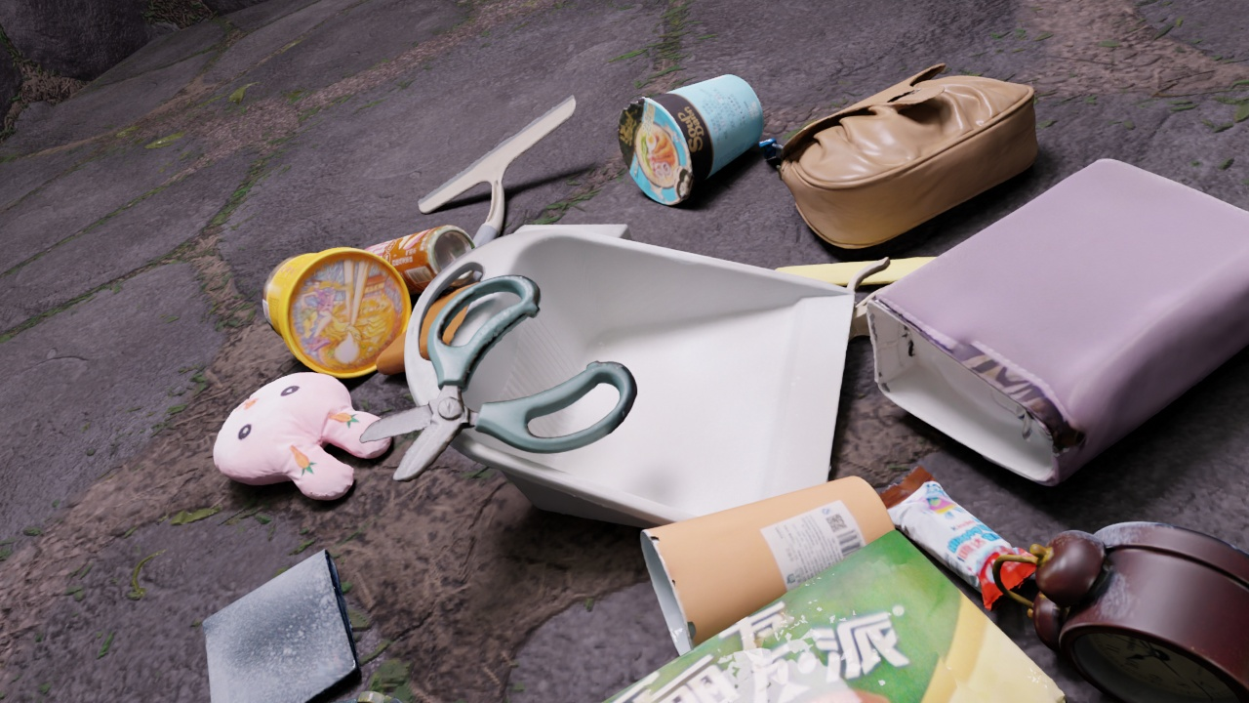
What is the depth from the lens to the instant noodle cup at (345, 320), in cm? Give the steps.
Edges: (263, 310), (411, 310)
Real size across the view ≈ 14.1 cm
Size in the image = 411 - 263 = 148 px
Focal length ≈ 900 px
Depth = focal length * real size / size in the image = 900 * 14.1 / 148 = 85.7 cm
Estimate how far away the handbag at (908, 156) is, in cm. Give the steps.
Edges: (795, 203), (1035, 92)
Real size across the view ≈ 22.1 cm
Size in the image = sqrt((1035 - 795)^2 + (203 - 92)^2) = 264 px
Depth = focal length * real size / size in the image = 900 * 22.1 / 264 = 75.3 cm
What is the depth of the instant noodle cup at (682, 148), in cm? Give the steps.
Edges: (623, 158), (763, 119)
Real size across the view ≈ 14.7 cm
Size in the image = sqrt((763 - 623)^2 + (158 - 119)^2) = 145 px
Depth = focal length * real size / size in the image = 900 * 14.7 / 145 = 91.2 cm
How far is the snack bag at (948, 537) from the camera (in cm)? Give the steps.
Edges: (901, 481), (1017, 587)
Real size across the view ≈ 8.5 cm
Size in the image = sqrt((1017 - 901)^2 + (587 - 481)^2) = 157 px
Depth = focal length * real size / size in the image = 900 * 8.5 / 157 = 48.7 cm
